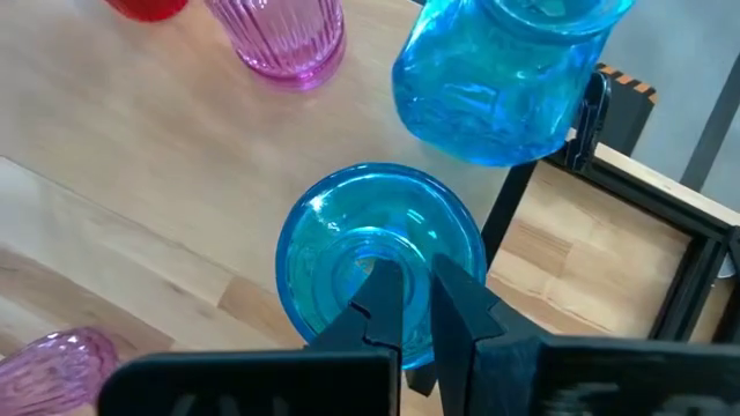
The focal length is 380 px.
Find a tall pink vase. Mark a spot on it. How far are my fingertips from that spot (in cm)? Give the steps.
Where the fingertips would meet: pixel (413, 271), depth ≈ 10.9 cm
Tall pink vase: pixel (286, 32), depth ≈ 17.2 cm
Ahead = object depth − fingertip depth = 17.2 − 10.9 = 6.3 cm
Right of the fingertips ≈ -5.3 cm
Down from the fingertips ≈ -9.9 cm
Distance = √(ahead² + right² + down²) = √(6.3² + (-5.3)² + (-9.9)²) = 12.9 cm
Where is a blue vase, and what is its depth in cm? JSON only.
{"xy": [494, 64], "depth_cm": 11.8}
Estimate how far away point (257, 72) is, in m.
0.21
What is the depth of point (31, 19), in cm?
22.9
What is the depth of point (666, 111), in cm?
126.4
